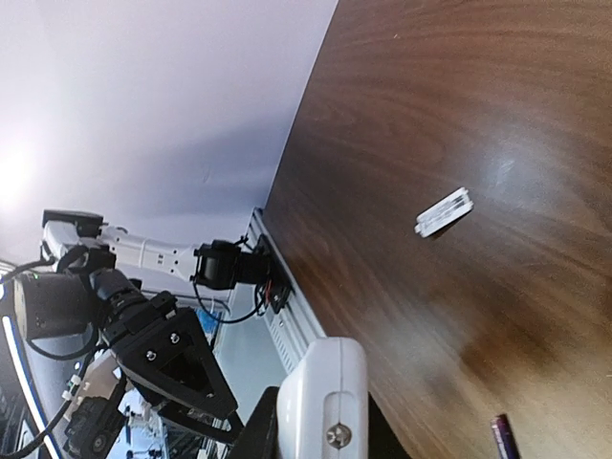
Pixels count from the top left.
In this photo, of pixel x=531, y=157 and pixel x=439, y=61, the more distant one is pixel x=439, y=61.
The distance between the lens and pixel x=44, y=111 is 0.51 m.
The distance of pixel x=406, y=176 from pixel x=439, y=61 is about 0.14 m.
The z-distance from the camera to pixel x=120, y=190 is 0.65 m.
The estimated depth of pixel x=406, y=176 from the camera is 0.34 m.
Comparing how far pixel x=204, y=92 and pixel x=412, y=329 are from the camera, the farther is pixel x=204, y=92.
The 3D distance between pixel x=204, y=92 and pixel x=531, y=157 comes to 0.63 m.
